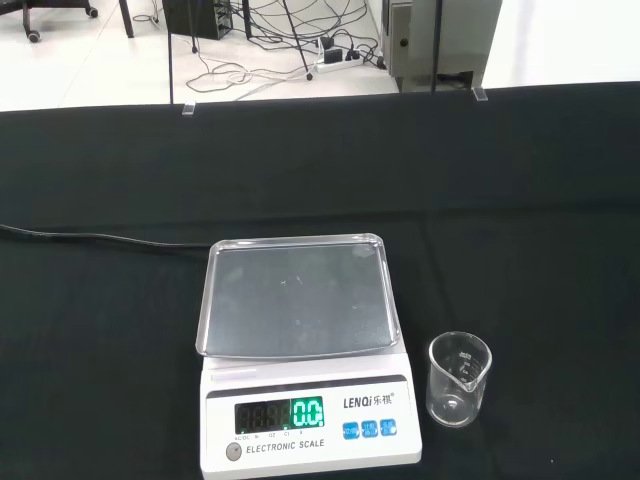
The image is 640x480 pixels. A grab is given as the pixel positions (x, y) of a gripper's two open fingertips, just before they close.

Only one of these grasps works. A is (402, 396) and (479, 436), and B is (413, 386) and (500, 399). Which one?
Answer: B

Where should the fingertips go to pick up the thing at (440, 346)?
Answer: [[415, 363], [499, 384]]

